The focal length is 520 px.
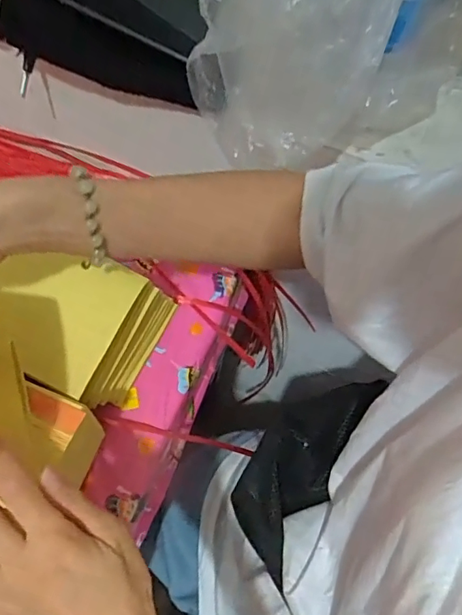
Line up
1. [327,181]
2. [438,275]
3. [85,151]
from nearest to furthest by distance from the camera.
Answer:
[438,275]
[327,181]
[85,151]

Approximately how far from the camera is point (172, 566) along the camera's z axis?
1.885ft

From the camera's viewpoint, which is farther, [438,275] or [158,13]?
[158,13]

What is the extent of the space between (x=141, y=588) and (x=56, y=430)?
0.409 ft

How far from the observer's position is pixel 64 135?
22.70 inches

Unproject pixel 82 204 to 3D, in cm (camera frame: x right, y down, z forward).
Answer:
(-8.9, -5.8, 31.3)

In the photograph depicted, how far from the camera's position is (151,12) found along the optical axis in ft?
1.813

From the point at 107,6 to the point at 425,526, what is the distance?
1.840 ft

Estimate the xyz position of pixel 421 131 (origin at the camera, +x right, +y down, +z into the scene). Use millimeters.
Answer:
(158, -142, 468)

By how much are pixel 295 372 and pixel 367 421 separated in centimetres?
42.5

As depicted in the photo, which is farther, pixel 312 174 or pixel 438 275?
pixel 312 174

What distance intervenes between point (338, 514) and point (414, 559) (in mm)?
169

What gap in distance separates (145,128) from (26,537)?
0.402m

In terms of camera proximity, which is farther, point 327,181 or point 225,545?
point 225,545

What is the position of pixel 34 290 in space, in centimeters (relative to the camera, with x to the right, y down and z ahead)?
(-15.5, -1.0, 40.4)

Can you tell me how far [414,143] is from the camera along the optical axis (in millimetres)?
467

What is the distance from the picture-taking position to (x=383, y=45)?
343 mm

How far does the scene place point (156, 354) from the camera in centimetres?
49.8

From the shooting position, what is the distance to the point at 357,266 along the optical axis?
343 millimetres

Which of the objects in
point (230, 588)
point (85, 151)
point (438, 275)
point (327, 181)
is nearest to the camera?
point (438, 275)

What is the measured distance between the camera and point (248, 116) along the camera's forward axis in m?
0.378

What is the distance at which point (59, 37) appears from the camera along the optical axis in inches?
18.91

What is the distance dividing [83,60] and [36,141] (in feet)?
0.445
